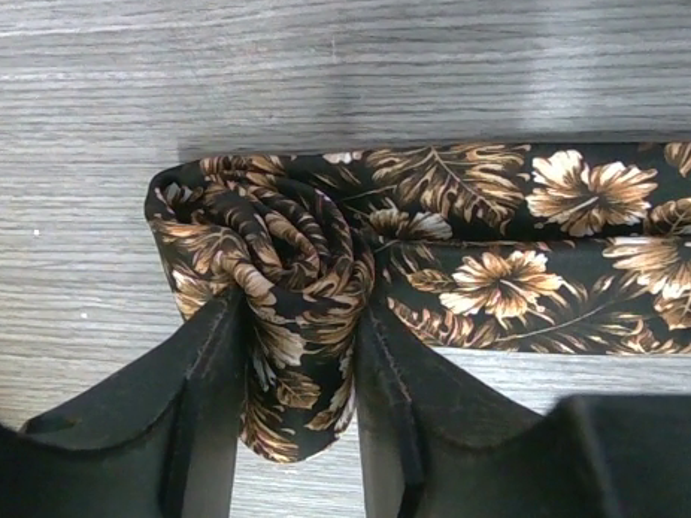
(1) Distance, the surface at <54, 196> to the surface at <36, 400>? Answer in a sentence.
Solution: Measured in 3D, the distance from the surface at <54, 196> to the surface at <36, 400> is 8.9 cm.
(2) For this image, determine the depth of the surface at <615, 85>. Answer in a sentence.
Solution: The surface at <615, 85> appears at a camera distance of 12.7 cm.
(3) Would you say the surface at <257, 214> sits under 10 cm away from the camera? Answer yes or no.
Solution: no
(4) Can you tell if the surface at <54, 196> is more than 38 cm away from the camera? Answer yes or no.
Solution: no
